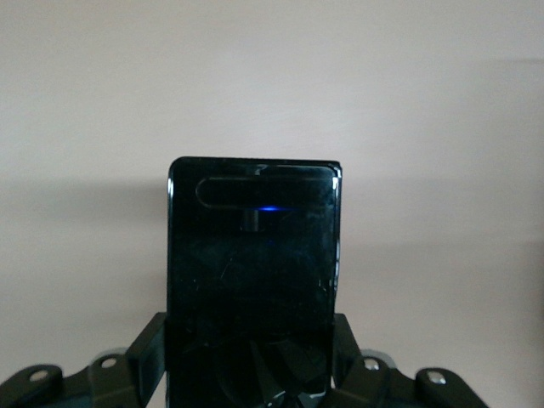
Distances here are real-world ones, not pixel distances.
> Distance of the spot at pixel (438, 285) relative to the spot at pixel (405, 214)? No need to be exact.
0.07 m
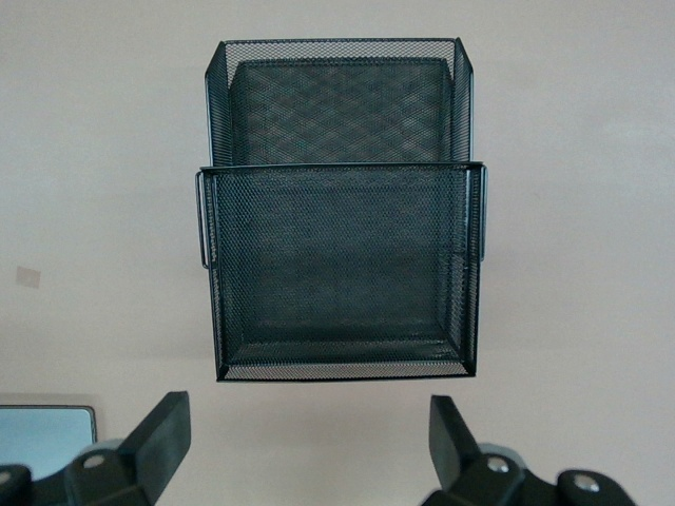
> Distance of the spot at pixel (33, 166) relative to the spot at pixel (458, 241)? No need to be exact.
0.52 m
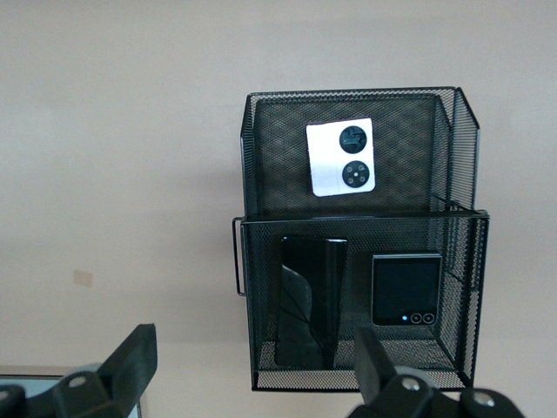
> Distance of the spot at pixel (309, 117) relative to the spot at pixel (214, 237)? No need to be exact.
0.22 m
